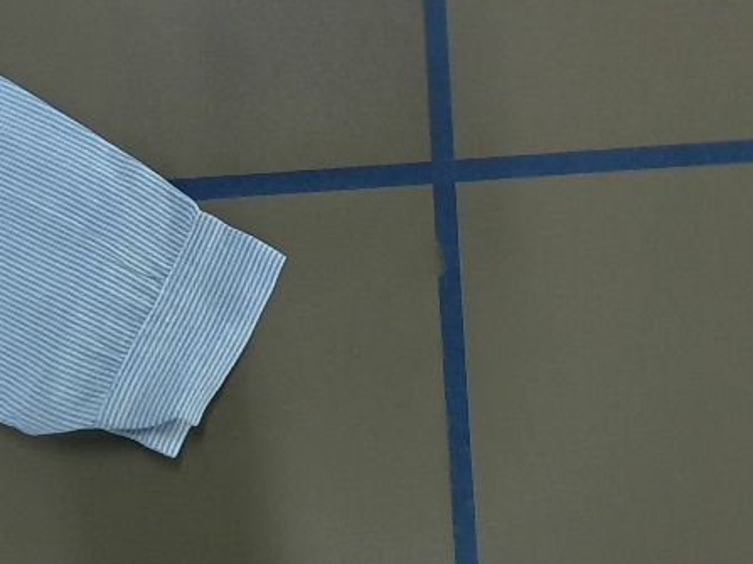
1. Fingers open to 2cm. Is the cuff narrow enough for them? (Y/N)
N
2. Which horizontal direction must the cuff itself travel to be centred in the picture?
Right
